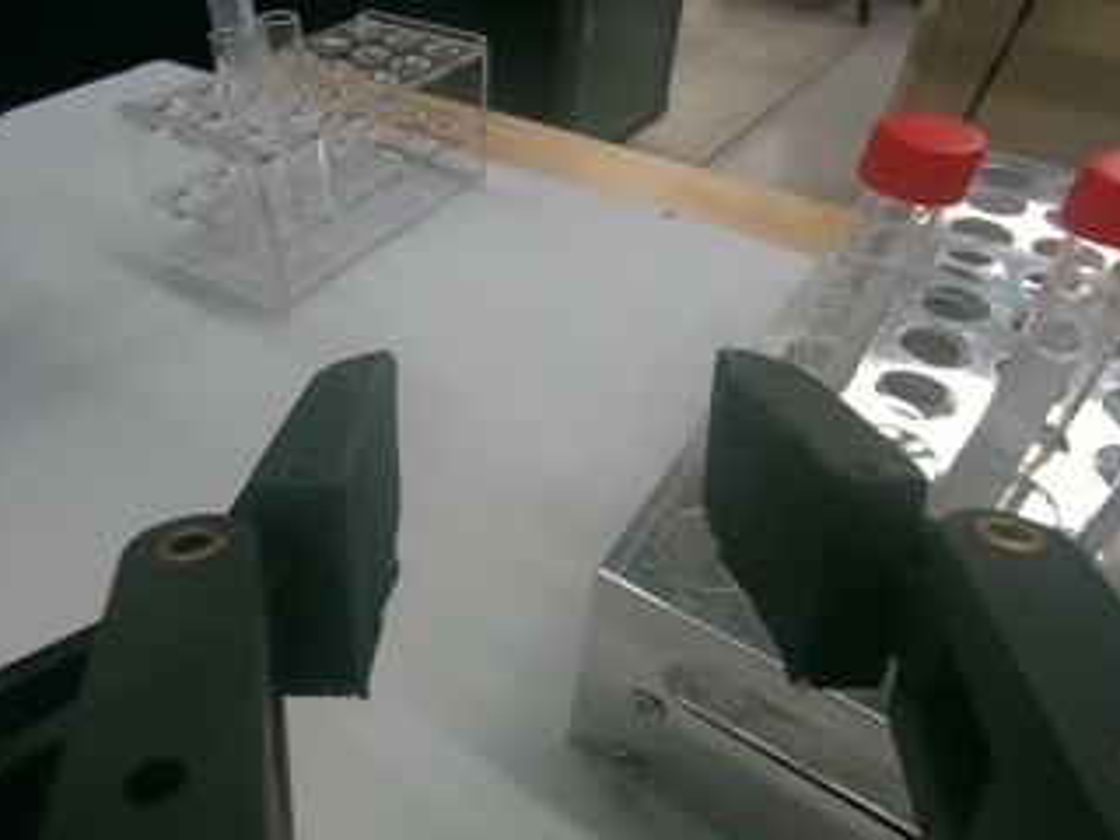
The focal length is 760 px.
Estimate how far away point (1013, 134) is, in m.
1.23
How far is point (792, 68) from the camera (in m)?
2.52
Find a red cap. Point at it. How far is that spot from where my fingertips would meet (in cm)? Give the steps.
Where the fingertips would meet: at (559, 464), depth ≈ 11.2 cm
Red cap: at (925, 148), depth ≈ 14.2 cm
Forward = object depth - fingertip depth = 14.2 - 11.2 = 3.0 cm
Right of the fingertips ≈ 7.1 cm
Down from the fingertips ≈ -5.7 cm
Total distance = sqrt(forward^2 + right^2 + down^2) = sqrt(3.0^2 + 7.1^2 + (-5.7)^2) = 9.6 cm
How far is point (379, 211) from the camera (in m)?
0.37
